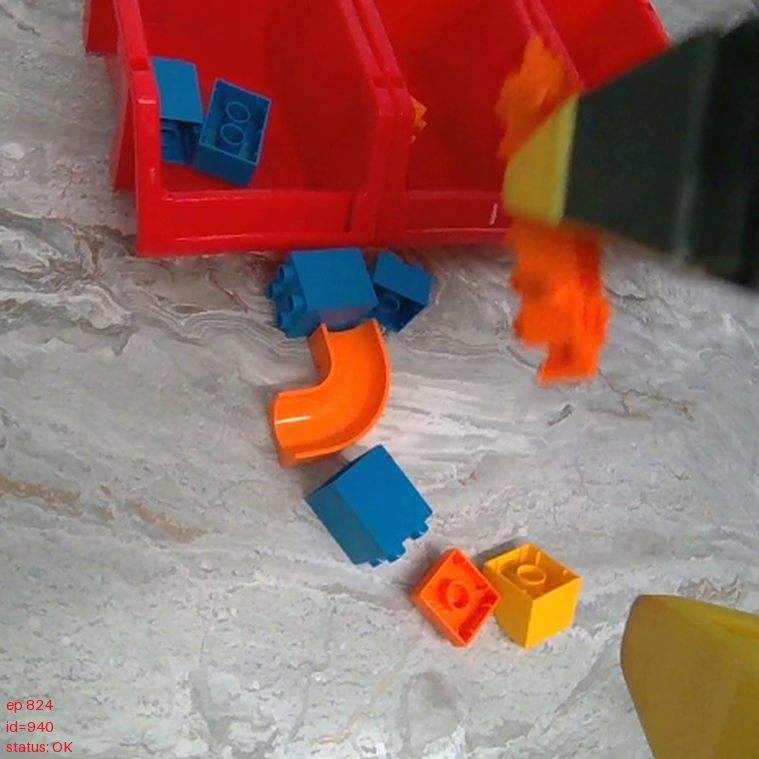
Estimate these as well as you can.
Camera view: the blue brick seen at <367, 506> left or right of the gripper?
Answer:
Right.
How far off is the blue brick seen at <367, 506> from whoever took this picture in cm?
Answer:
27.4 cm.
